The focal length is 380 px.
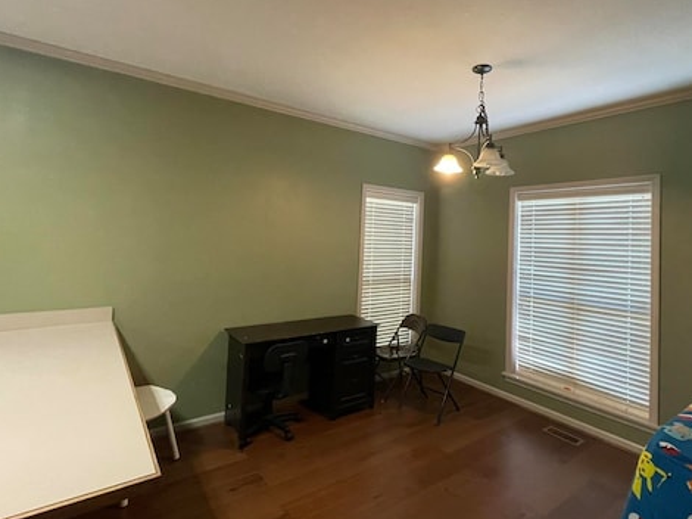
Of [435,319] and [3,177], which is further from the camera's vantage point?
[435,319]

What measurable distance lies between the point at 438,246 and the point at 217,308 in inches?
99.8

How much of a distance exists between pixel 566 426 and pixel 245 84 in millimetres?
3903

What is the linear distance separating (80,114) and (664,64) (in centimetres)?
383

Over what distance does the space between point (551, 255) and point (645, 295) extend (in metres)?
0.81

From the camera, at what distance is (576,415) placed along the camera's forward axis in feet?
10.5

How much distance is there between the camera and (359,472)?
2.67m

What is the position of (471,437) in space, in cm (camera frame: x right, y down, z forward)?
(103, 141, 309)

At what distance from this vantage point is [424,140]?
13.9 feet

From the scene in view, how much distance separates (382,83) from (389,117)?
0.78 m

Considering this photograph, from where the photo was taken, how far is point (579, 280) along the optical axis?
3.17 metres

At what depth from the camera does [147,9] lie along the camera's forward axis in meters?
2.00

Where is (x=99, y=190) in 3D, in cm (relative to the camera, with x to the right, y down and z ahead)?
(-169, -50, 278)

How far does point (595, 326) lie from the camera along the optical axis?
3.09m

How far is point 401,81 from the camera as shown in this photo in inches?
104

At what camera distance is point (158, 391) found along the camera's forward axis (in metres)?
2.70

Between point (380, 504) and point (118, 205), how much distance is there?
263 cm

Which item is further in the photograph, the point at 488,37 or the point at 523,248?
the point at 523,248

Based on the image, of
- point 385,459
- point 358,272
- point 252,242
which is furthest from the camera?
point 358,272

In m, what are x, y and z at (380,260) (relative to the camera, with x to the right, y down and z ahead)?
(0.41, -0.01, 4.17)

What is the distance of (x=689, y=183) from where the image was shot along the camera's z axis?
7.99 feet

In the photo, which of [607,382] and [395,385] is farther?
[395,385]

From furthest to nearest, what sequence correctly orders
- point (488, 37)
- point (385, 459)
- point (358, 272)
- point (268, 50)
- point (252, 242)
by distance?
point (358, 272) > point (252, 242) > point (385, 459) > point (268, 50) > point (488, 37)
